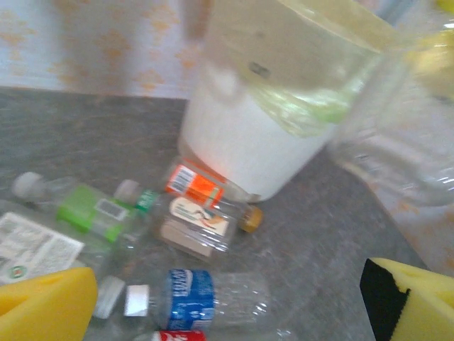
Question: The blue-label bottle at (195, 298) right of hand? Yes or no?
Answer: No.

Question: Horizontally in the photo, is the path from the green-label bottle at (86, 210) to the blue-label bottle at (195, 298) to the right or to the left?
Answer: right

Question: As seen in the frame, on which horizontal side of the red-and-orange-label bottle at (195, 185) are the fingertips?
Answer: right

